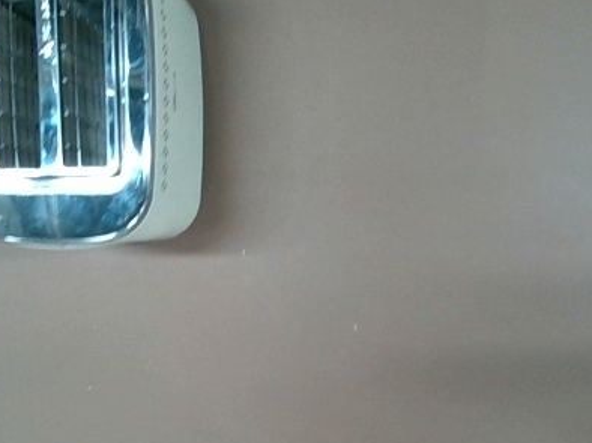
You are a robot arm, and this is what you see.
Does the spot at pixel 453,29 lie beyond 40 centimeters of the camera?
yes
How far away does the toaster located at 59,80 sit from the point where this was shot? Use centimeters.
Its depth is about 45.2 centimeters.
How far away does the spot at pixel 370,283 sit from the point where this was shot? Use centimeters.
I'd say 59.6 centimeters.
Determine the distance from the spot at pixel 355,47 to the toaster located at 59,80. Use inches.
Looks like 11.4 inches.
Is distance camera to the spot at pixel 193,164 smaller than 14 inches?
no
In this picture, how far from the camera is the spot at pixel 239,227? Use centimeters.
Approximately 60.7 centimeters.
